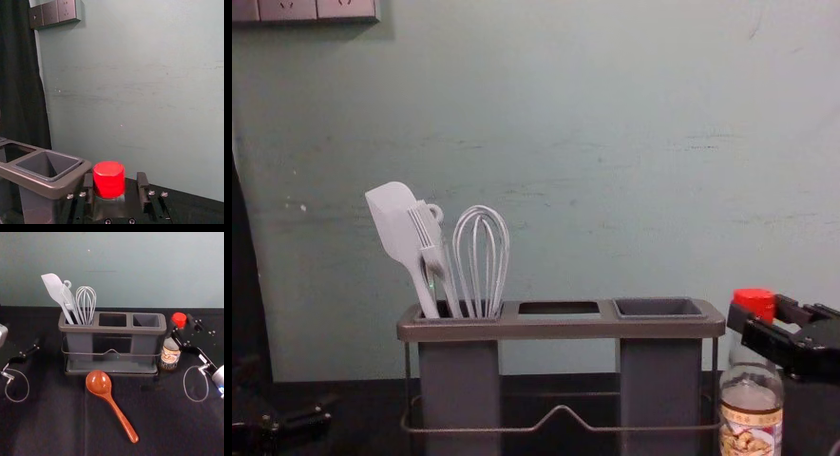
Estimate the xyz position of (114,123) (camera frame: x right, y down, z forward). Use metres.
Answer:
(0.012, 0.050, 0.777)

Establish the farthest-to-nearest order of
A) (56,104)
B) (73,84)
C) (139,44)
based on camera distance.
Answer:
(56,104) → (73,84) → (139,44)

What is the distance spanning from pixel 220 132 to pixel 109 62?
463mm

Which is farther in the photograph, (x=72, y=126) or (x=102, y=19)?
(x=72, y=126)

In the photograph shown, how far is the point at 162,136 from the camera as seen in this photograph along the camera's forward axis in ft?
2.296

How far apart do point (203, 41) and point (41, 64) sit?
0.697 m

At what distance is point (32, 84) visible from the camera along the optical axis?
0.860 m

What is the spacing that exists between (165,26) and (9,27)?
0.650 m

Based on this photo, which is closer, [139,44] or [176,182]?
[139,44]

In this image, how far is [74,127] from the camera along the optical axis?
0.877 metres

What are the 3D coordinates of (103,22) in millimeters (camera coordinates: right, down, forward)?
(-32, -345, 705)

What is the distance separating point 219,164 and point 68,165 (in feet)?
1.970

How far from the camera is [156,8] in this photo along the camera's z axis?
615 mm

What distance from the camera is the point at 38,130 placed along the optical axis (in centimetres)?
89.7

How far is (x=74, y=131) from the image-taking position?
882 mm

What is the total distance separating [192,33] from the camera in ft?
1.927

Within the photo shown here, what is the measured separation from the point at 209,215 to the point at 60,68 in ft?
2.492

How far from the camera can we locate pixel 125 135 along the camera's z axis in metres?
0.767

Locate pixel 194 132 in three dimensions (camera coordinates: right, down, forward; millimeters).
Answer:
(285, 72, 646)

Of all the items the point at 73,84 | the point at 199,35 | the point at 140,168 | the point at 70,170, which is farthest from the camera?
the point at 73,84

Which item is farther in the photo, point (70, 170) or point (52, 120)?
point (52, 120)

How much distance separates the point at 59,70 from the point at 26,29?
0.758 ft

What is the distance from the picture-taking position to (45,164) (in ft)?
0.758
